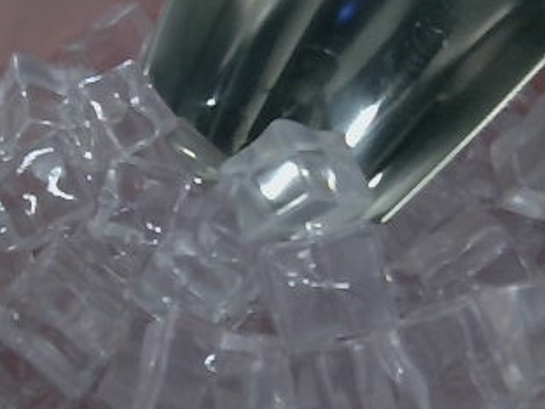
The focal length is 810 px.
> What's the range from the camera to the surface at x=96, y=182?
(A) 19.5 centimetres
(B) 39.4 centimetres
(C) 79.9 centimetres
A
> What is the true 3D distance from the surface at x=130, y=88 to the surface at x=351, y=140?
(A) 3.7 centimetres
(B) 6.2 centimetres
B
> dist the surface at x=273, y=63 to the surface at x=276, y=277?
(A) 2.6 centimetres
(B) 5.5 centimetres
B
